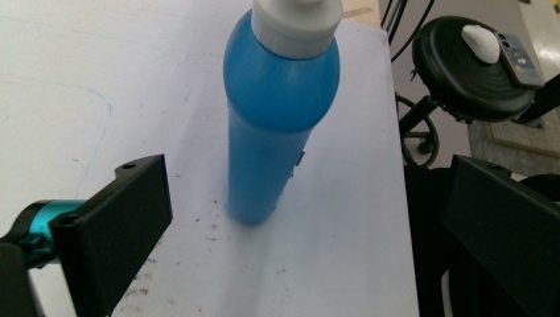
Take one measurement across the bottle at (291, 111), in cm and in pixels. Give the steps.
True size ≈ 4.1 cm
Edges: (228, 109), (326, 113)
Size in the image = √((326 − 228)² + (113 − 109)²) = 98 px
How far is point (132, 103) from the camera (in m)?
0.280
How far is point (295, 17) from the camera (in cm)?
9.3
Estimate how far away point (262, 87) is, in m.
0.109
